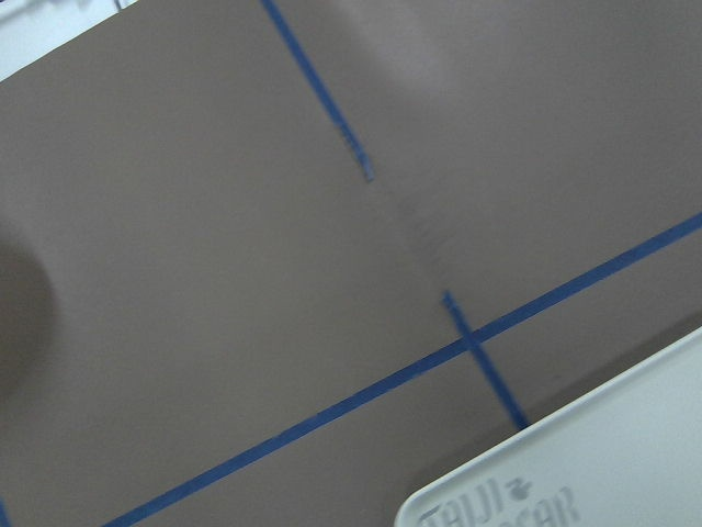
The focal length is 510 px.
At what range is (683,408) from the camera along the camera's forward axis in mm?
350

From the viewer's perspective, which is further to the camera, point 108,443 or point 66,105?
point 66,105

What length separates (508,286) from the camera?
1.244ft

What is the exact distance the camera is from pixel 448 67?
411mm

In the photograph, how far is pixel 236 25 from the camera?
443mm

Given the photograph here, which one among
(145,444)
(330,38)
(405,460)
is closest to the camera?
(405,460)

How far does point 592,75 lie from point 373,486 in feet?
1.158

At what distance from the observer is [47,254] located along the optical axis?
434 mm

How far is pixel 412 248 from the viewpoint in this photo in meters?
0.393

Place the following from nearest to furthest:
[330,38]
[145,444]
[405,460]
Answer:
[405,460]
[145,444]
[330,38]

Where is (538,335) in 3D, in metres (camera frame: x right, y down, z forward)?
(0.136, 0.050, 0.371)

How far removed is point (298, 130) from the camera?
420 mm

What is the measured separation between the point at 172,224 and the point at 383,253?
176mm

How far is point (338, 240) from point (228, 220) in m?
0.093

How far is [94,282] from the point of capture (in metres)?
0.424

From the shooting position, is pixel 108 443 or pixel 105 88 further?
pixel 105 88

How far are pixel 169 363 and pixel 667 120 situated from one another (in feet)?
1.396

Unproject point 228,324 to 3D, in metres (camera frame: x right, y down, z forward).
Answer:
(-0.097, 0.046, 0.404)

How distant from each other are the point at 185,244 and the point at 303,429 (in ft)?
0.577

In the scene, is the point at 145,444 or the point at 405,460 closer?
the point at 405,460

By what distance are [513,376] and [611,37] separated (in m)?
0.273

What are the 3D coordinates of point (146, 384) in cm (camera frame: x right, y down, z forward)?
(-16.3, 9.4, 40.5)

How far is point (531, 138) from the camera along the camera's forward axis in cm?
39.3
